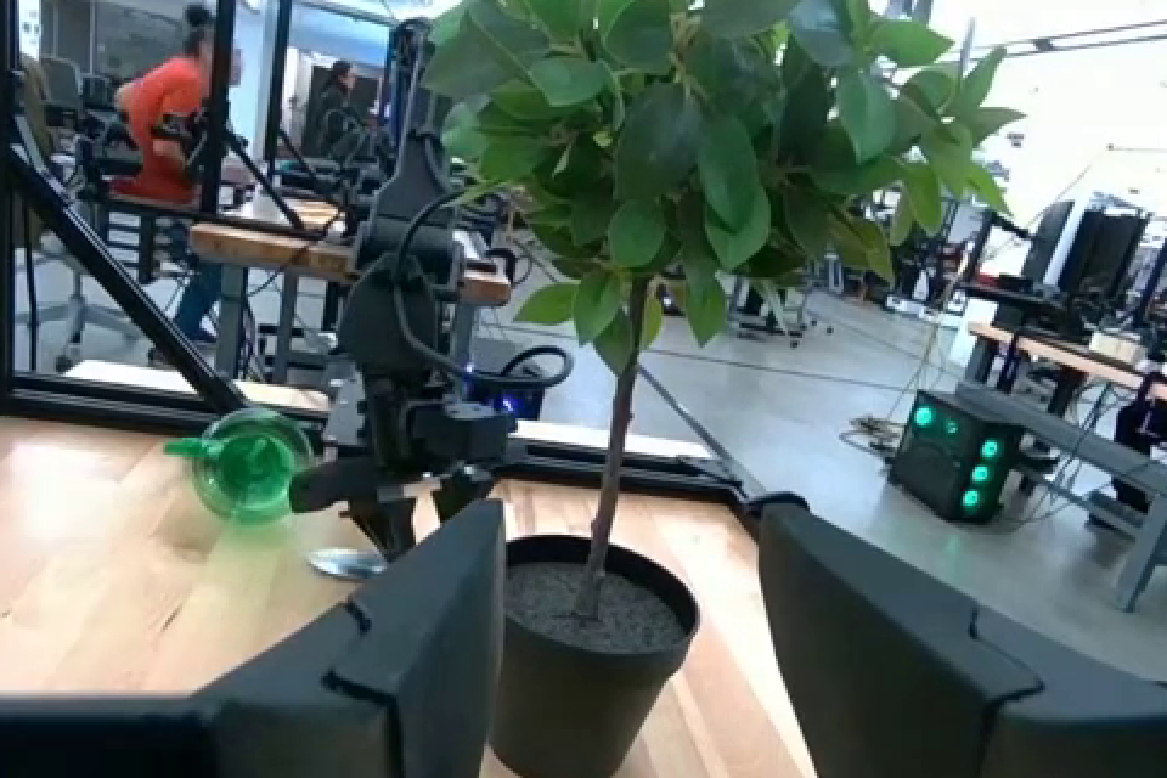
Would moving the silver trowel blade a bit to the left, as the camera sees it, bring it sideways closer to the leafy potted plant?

No.

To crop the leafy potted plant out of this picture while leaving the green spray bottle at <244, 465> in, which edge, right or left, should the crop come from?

Right.

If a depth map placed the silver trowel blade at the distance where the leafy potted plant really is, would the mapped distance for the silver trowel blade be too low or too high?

Too low.

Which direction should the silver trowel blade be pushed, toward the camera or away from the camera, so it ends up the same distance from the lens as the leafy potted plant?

Toward the camera.

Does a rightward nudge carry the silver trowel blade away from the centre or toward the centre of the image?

Toward the centre.

